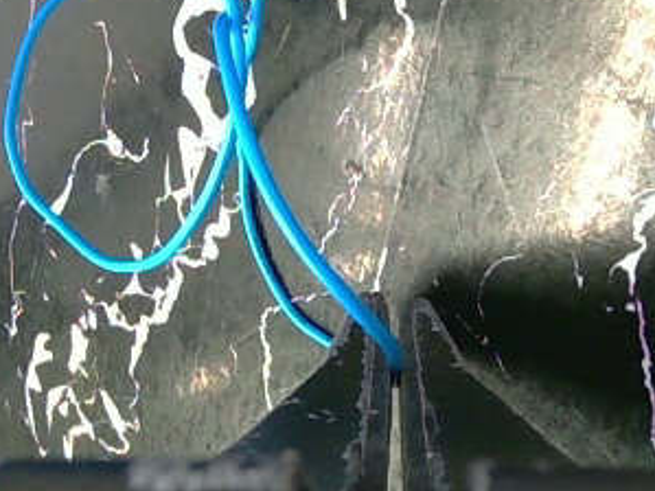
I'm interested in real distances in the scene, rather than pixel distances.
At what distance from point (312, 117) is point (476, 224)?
0.040 metres

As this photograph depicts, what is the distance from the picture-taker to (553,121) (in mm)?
127

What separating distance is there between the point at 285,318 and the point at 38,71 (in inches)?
3.78

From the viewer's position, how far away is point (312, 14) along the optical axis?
6.11 inches

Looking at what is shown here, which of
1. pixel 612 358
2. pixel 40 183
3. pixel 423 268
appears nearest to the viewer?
pixel 612 358

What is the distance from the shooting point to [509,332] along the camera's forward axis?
0.141 metres

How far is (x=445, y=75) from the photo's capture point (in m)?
0.139

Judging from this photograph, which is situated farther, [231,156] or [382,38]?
[231,156]

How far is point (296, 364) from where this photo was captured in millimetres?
177

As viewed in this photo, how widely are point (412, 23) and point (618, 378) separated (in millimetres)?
66

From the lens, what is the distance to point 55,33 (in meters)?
0.210

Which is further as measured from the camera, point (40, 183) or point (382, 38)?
point (40, 183)

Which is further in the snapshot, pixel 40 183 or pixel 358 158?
pixel 40 183

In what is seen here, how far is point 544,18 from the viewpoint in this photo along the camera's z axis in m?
0.125

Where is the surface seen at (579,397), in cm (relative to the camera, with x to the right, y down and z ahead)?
(4.0, 2.4, 13.4)

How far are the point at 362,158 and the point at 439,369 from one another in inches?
2.27

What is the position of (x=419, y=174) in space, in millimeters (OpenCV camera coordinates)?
(16, -12, 146)

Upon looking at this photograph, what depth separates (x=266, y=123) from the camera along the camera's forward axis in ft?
0.554

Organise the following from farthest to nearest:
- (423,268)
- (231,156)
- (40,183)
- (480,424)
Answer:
(40,183) > (231,156) > (423,268) > (480,424)

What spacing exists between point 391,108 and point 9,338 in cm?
15.8

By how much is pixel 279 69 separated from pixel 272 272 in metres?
0.041

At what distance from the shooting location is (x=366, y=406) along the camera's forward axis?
96 millimetres

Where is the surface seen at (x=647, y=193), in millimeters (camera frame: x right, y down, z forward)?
(46, -7, 120)
